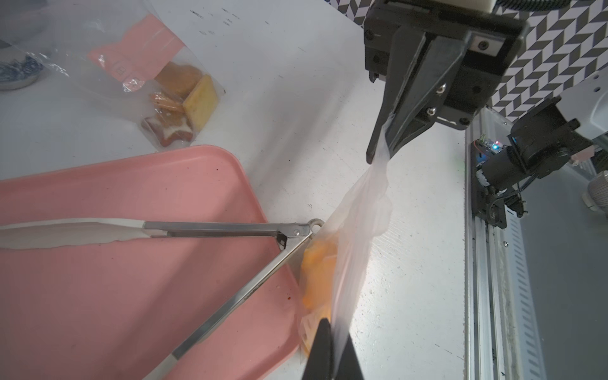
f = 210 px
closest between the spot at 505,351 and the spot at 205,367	The spot at 205,367.
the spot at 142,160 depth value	209 mm.
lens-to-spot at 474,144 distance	460 mm.
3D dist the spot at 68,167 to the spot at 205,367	205 mm.
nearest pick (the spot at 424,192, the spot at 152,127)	The spot at 152,127.
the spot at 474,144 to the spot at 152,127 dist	566 mm.
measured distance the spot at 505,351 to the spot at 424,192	226 mm.
